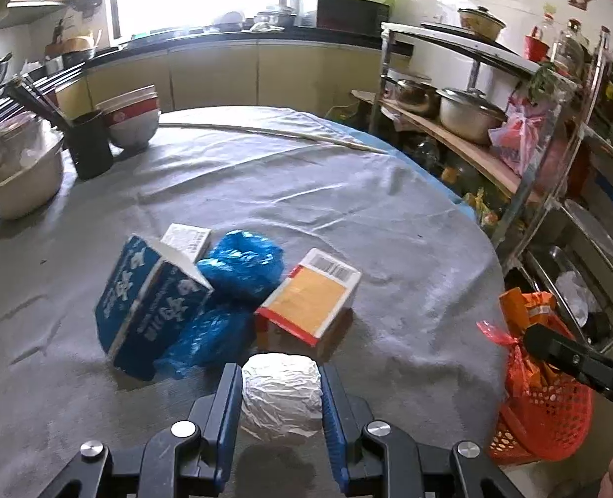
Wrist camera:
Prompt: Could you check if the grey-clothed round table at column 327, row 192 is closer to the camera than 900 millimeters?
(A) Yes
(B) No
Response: (A) Yes

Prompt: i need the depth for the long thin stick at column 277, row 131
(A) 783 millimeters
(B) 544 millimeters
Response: (B) 544 millimeters

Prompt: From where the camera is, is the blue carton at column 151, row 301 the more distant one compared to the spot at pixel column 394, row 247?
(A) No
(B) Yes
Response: (A) No

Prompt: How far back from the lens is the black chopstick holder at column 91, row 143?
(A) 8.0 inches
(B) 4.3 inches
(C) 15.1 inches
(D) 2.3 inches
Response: (C) 15.1 inches

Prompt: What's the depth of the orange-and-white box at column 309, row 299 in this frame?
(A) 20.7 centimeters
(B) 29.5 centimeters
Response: (A) 20.7 centimeters

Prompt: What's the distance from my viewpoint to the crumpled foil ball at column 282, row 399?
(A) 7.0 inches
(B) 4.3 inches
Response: (B) 4.3 inches

